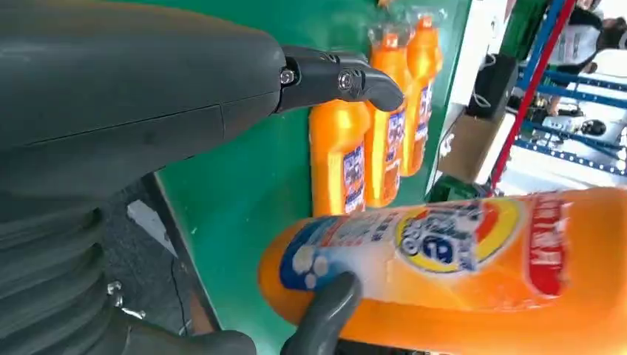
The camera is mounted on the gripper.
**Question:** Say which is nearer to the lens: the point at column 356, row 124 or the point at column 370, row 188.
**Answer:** the point at column 356, row 124

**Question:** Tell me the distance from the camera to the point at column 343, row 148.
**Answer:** 38.8 cm

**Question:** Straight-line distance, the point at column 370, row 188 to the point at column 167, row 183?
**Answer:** 34.6 cm

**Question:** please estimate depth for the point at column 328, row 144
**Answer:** 38.2 cm

